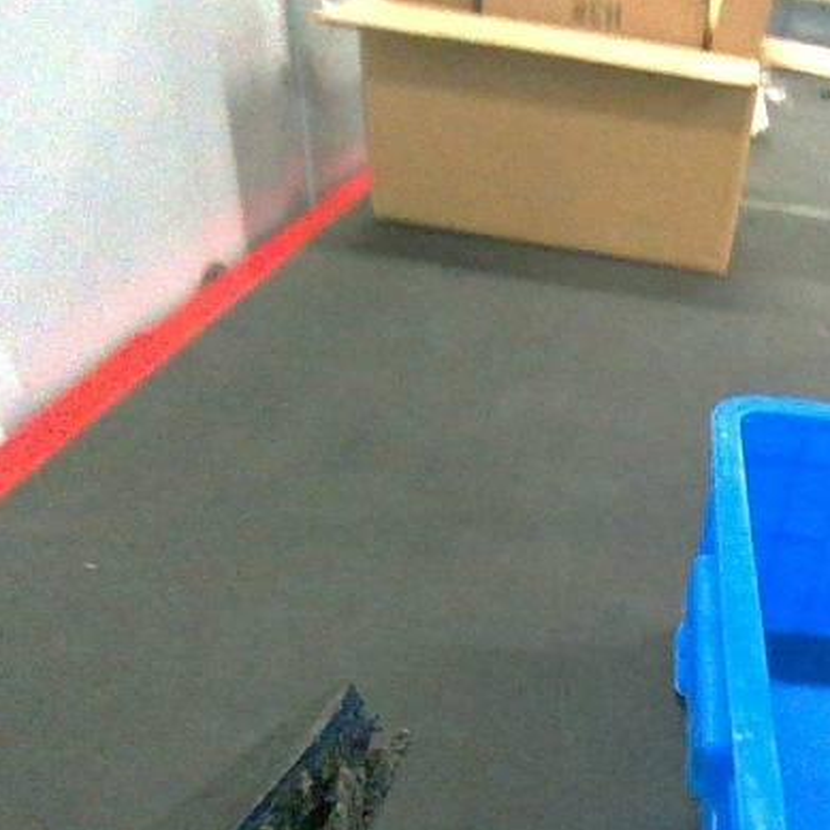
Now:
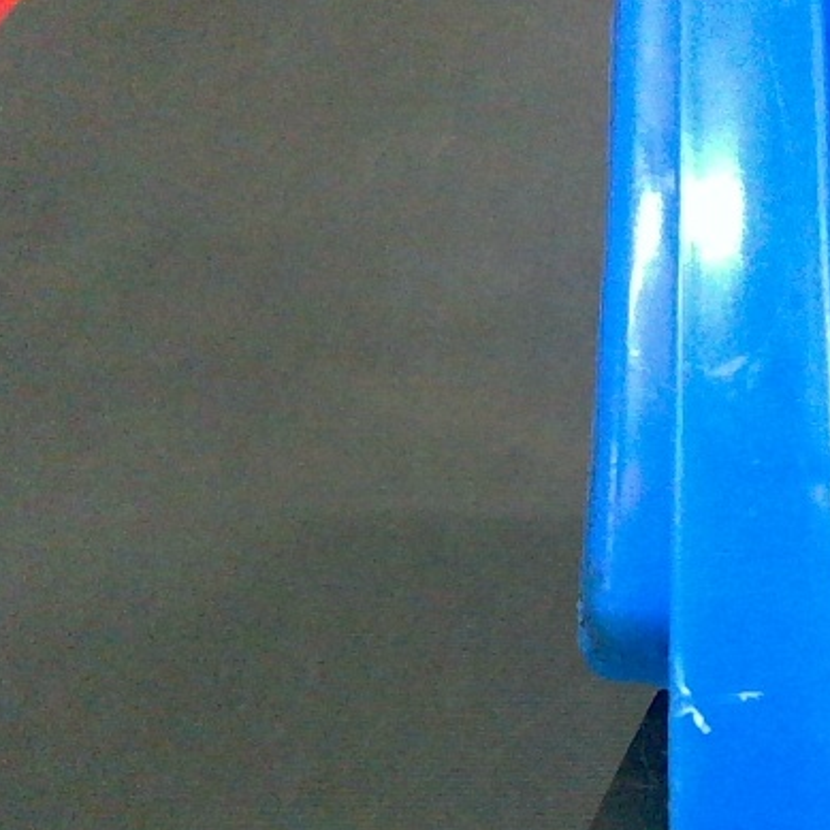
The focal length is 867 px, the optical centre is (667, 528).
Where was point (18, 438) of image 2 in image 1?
[226, 561]
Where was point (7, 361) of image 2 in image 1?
[220, 509]
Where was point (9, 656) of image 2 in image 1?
[212, 710]
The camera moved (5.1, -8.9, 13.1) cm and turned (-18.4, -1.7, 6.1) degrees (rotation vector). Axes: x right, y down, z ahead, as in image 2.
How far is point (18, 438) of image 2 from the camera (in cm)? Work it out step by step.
In image 1: (226, 561)
Lens distortion: small
Without the rotation = (226, 561) rotated by (18.4, 1.7, -6.1) degrees = (236, 325)
Parallax in x = 236 - 18 = 218 px
Pixels from centre = 236 - 667 = -431 px
Depth = (focal length * move right - pixels from centre * move ahead) / parallax = (867 * 5.1 - (-431) * 13.1) / 218 = (4421.7 - (-5646.1)) / 218 = 10067.8 / 218 = 46.2 cm
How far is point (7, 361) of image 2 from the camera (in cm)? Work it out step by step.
In image 1: (220, 509)
Lens distortion: small
Without the rotation = (220, 509) rotated by (18.4, 1.7, -6.1) degrees = (216, 271)
Parallax in x = 216 - 7 = 209 px
Pixels from centre = 216 - 667 = -451 px
Depth = (focal length * move right - pixels from centre * move ahead) / parallax = (867 * 5.1 - (-451) * 13.1) / 209 = (4421.7 - (-5908.1)) / 209 = 10329.8 / 209 = 49.4 cm
